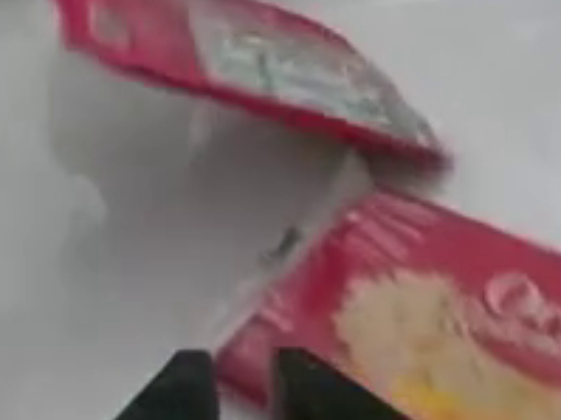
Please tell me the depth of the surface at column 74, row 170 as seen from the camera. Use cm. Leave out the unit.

34.1

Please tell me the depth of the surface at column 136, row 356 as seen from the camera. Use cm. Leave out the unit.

27.3

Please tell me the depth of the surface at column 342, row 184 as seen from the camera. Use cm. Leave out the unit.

33.9

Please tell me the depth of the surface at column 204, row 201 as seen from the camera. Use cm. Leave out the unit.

33.1

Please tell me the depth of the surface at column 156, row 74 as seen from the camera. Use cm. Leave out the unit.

25.1

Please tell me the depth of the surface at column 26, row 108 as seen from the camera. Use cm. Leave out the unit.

37.3

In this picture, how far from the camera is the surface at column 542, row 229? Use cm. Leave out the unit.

32.7

